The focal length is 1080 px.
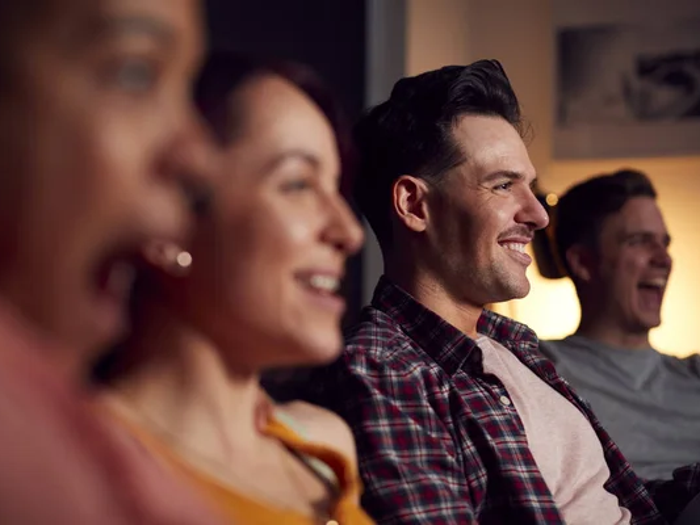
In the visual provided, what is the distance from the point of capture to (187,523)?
350 millimetres

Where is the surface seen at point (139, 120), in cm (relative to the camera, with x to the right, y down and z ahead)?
(-7, -5, 37)

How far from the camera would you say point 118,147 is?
36cm

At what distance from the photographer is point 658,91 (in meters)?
2.68

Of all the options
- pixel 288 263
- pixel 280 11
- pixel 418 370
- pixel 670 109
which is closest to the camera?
pixel 288 263

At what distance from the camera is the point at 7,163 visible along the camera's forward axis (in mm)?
342

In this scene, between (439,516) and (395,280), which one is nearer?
(439,516)

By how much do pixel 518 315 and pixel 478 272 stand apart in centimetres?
133

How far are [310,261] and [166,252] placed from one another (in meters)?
0.08

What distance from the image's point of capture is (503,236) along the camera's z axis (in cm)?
136

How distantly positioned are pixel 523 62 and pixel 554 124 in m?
0.18

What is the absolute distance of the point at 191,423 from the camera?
62cm

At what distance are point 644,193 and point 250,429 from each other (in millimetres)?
1619

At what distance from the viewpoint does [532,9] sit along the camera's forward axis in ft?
8.68

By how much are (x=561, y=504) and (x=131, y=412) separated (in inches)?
30.4

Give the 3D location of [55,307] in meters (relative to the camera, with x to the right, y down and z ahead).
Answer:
(-0.10, 0.02, 0.37)

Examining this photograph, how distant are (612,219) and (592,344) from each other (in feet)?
0.94

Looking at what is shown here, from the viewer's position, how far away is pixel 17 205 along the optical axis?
35cm

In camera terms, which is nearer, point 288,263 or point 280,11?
point 288,263

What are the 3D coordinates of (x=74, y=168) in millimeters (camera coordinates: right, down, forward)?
(-91, -31, 353)

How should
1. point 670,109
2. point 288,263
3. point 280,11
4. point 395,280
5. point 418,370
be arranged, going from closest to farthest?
point 288,263
point 280,11
point 418,370
point 395,280
point 670,109

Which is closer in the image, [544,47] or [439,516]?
[439,516]

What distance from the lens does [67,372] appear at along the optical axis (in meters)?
0.35
